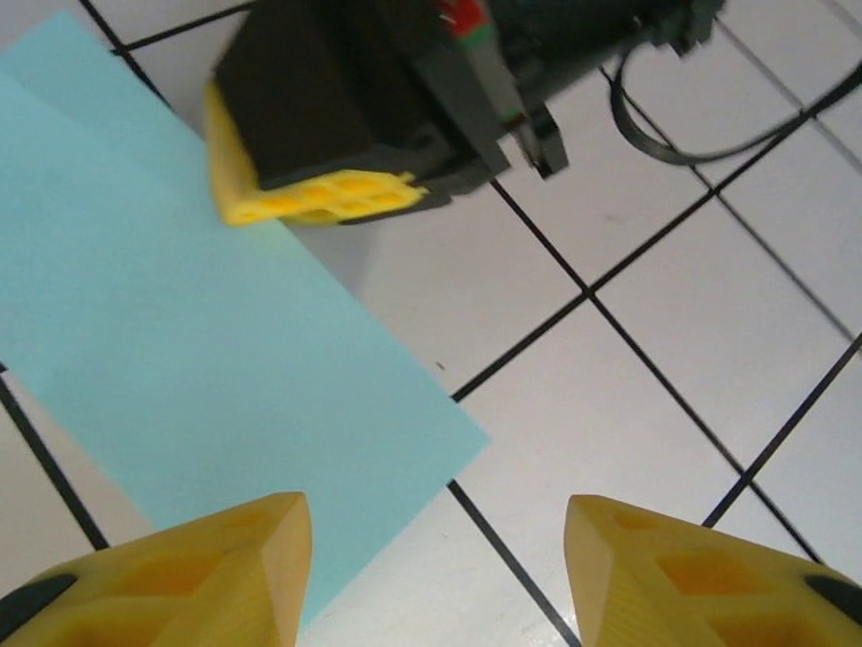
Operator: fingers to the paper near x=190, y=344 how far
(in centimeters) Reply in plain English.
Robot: From the end effector fingertips to the paper near x=190, y=344 it is 13.1 cm.
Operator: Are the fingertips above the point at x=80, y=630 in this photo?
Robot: Yes.
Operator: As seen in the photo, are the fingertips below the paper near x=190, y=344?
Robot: Yes.
